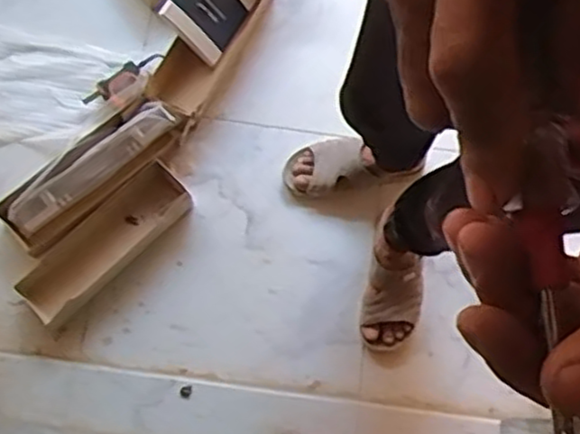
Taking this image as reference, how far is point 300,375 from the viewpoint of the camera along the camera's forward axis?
4.026 ft

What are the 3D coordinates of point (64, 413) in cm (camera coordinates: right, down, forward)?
(-38.3, 33.4, 118.7)

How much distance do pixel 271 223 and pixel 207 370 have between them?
0.294 meters

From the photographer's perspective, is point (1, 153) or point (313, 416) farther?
point (1, 153)

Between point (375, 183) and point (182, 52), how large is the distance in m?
0.458

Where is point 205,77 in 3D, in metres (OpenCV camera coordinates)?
(-0.163, -0.269, 1.351)

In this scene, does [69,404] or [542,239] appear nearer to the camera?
[542,239]

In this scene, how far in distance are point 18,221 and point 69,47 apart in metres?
0.364

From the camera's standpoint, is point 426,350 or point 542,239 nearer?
point 542,239

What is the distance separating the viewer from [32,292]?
120.7 cm

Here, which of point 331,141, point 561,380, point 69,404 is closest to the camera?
point 561,380

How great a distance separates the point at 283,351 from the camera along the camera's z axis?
124.4 cm

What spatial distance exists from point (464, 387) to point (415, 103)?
3.591ft

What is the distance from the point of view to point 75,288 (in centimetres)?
120.6

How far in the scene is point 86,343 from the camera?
4.038ft

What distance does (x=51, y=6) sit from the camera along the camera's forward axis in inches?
55.57

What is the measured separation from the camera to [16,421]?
3.888ft

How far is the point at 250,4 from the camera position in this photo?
1.394 meters

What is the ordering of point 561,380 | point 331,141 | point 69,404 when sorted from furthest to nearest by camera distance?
1. point 331,141
2. point 69,404
3. point 561,380

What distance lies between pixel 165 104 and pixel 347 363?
22.85 inches

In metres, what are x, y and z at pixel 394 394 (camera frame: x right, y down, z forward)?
(0.183, 0.311, 1.230)

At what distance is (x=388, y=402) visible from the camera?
122.4 cm

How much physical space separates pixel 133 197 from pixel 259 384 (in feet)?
1.315
